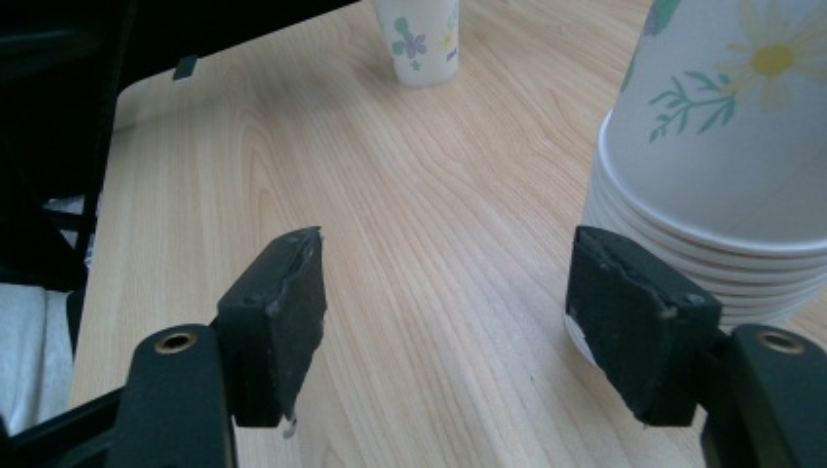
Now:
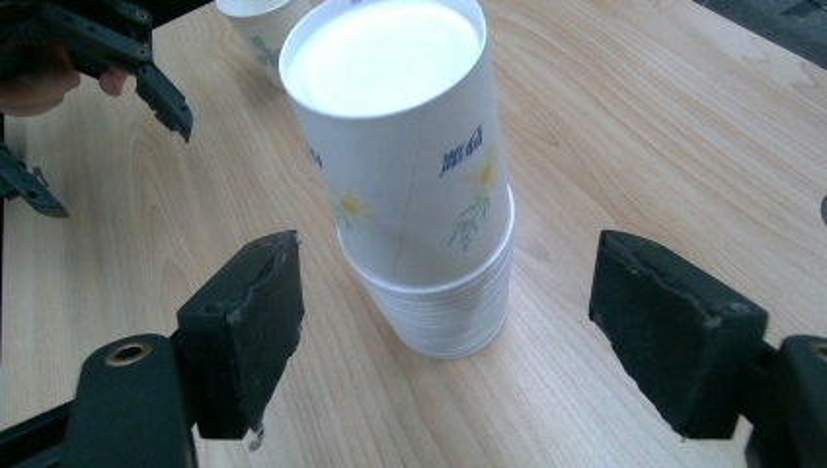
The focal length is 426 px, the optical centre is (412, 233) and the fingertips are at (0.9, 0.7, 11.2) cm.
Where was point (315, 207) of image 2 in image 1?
[455, 201]
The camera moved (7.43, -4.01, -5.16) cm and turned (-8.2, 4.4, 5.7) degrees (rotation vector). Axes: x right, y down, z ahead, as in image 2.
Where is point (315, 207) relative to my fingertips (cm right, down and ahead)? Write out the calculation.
Match in image 1: (455, 201)
Lens distortion: small
Corrected for the turn = (455, 201) rotated by (8.2, -4.4, -5.7) degrees = (416, 136)
Parallax in x = 416 - 315 = 101 px
Pixels from centre = 416 - 412 = 4 px
Depth = (focal length * move right - pixels from centre * move ahead) / parallax = (426 * 7.43 - 4 * (-5.16)) / 101 = (3165.18 - (-20.64)) / 101 = 3185.82 / 101 = 31.5 cm
Right of the camera = (x - centre x) * depth / focal length = (315 - 412) * 31.5 / 426 = -7.2 cm
Down from the camera = (y - centre y) * depth / focal length = (207 - 233) * 31.5 / 426 = -1.9 cm
Offset = (right, down, depth) - fingertips = (-7.2, -1.9, 31.5) - (0.9, 0.7, 11.2) = (-8.1, -2.6, 20.3) cm
Is that point where the fingertips would close? no
